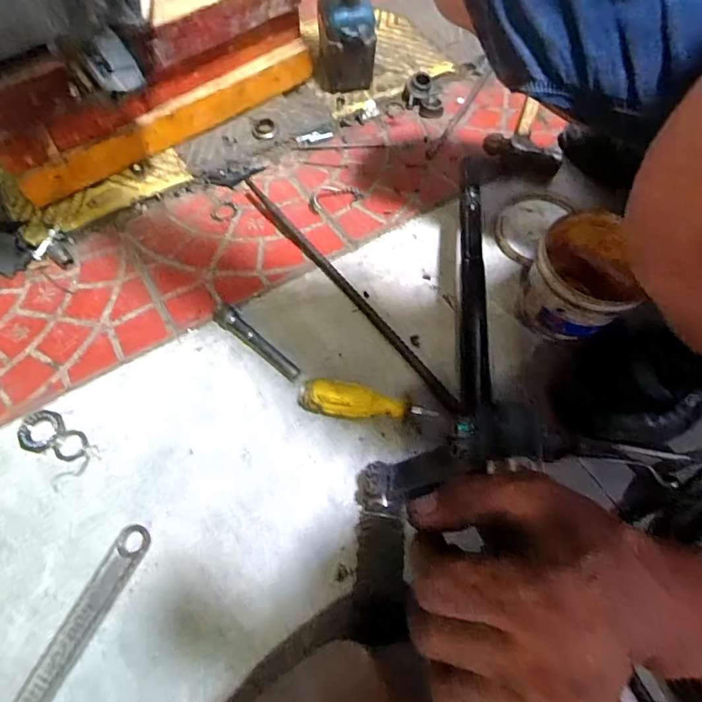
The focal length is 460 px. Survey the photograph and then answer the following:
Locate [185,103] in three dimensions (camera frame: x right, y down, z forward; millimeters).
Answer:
(-241, -361, 665)

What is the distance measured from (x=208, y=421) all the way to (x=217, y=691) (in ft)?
0.806

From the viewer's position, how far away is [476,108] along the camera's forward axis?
29.45 inches

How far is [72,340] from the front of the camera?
21.79 inches

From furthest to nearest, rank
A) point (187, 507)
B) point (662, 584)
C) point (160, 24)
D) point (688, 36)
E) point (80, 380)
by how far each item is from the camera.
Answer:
point (160, 24) > point (80, 380) > point (187, 507) > point (688, 36) > point (662, 584)

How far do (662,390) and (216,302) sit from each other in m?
0.517

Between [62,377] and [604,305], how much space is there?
1.944ft

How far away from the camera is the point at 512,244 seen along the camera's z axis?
0.598m

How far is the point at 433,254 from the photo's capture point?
0.598 meters

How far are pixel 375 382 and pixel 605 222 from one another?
31.3cm

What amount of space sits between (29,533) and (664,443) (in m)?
0.652

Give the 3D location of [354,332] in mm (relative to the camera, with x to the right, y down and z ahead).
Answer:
(4, -23, 555)

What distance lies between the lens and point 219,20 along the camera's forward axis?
623 mm

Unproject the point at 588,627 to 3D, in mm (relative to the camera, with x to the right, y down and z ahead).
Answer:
(96, 112, 184)

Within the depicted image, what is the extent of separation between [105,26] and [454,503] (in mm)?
610

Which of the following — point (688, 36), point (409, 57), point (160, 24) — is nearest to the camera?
point (688, 36)

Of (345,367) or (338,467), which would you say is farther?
(345,367)

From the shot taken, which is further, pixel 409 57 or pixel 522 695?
pixel 409 57

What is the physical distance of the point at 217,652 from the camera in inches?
15.82

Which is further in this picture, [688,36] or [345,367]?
[345,367]

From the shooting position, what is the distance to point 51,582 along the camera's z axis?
0.427 meters

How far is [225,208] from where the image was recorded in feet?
2.145

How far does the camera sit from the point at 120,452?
485mm
